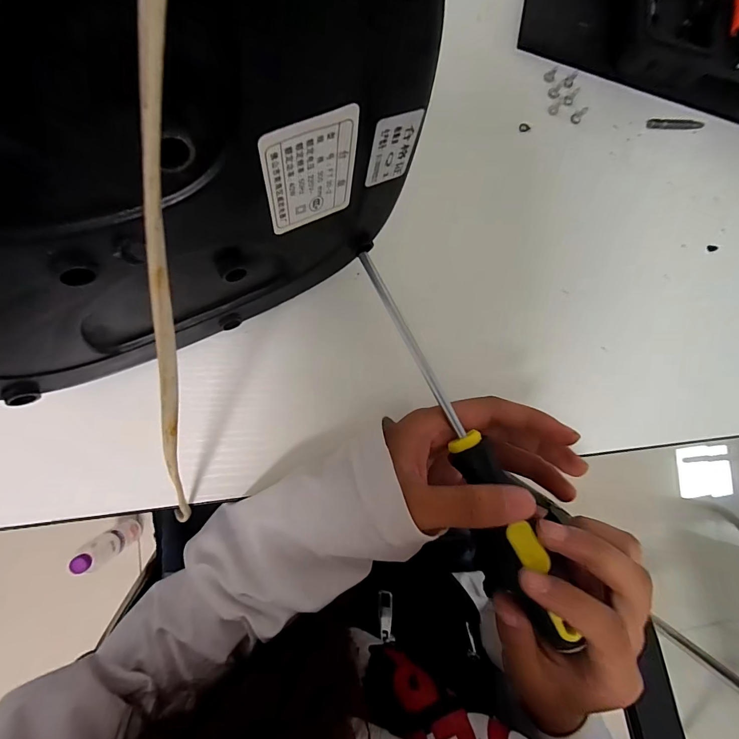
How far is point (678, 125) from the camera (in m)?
0.284
